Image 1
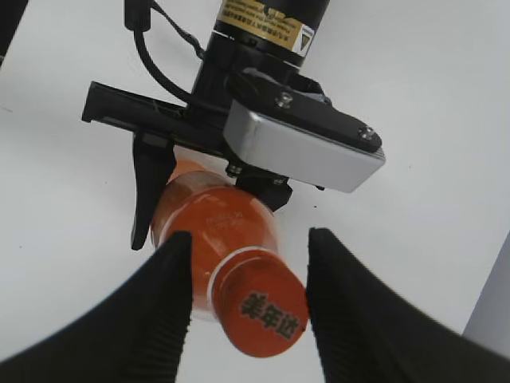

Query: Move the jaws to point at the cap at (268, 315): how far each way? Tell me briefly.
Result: 0.2 inches to the right and 0.6 inches down, then it's aligned.
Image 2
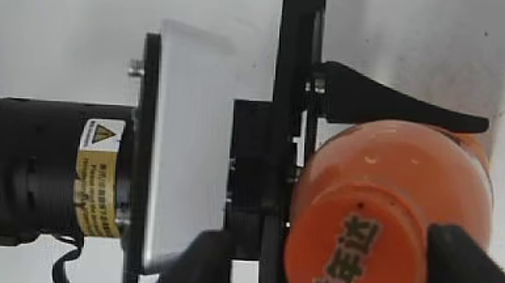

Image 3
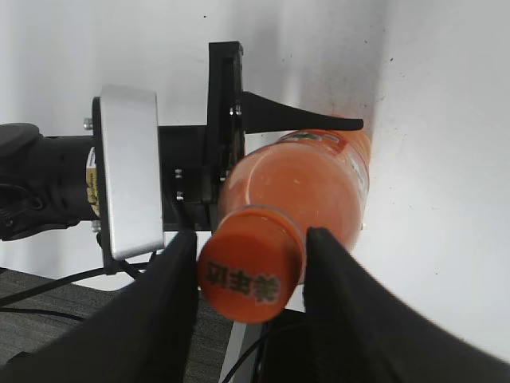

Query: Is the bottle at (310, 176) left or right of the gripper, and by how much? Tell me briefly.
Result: Around 0.9 inches to the right.
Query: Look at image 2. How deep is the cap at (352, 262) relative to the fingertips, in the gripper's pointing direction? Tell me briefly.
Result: It's 0.5 inches.
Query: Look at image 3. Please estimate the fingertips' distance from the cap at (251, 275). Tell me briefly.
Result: Around 0.6 inches, I'd say.
